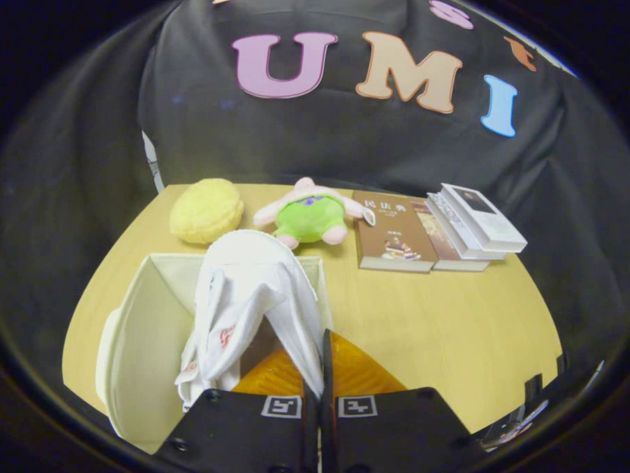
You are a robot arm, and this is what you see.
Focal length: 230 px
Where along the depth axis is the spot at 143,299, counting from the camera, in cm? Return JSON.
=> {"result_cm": 19.2}
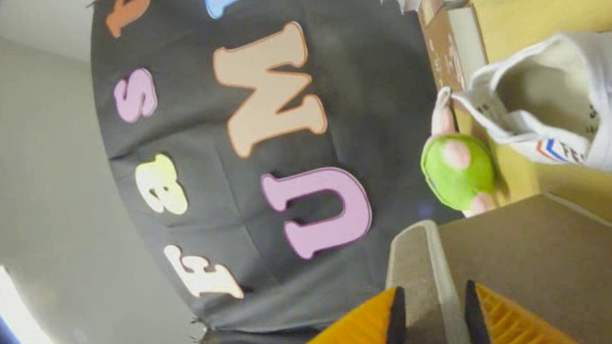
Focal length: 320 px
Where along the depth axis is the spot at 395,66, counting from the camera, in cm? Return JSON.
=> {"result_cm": 82.0}
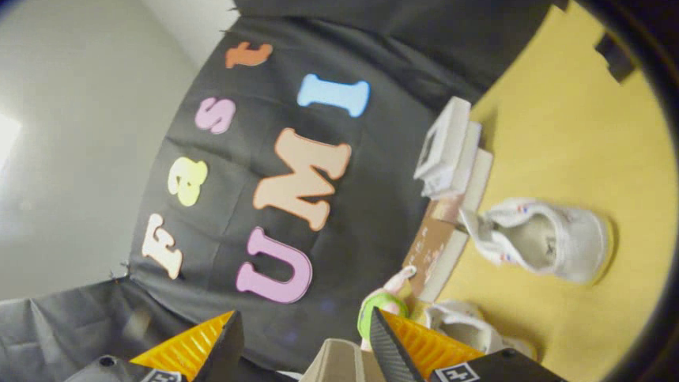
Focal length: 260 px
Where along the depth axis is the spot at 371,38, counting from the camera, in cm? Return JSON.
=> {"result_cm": 96.5}
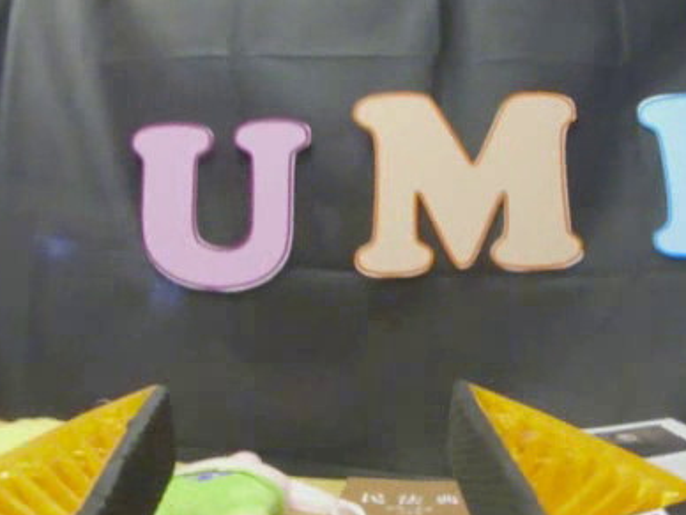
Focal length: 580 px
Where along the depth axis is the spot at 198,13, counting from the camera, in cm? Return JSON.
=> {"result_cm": 95.2}
